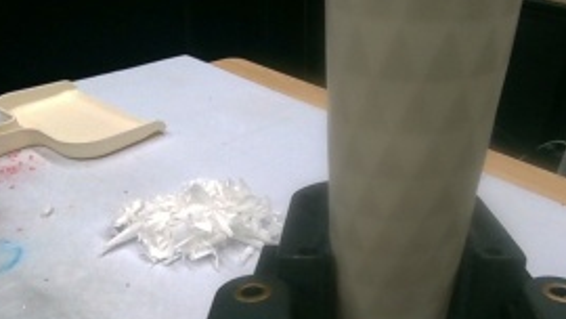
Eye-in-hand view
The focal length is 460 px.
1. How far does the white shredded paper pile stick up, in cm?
3.1 cm
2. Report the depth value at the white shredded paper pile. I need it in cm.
33.8 cm
